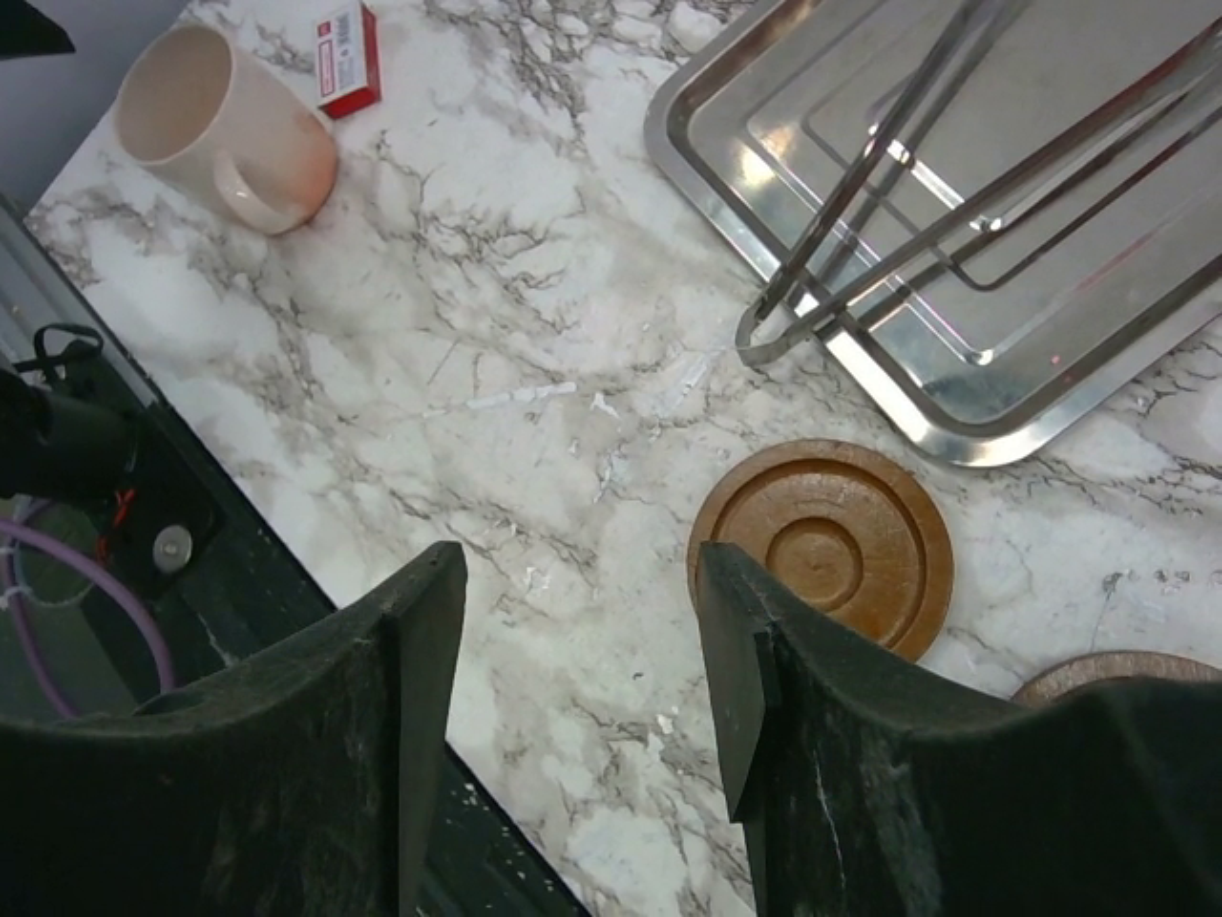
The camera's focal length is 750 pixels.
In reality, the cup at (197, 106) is 8 centimetres wide.
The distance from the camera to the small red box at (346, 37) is 47 centimetres.
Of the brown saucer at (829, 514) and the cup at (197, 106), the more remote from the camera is the cup.
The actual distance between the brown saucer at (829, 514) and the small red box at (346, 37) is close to 42 centimetres.
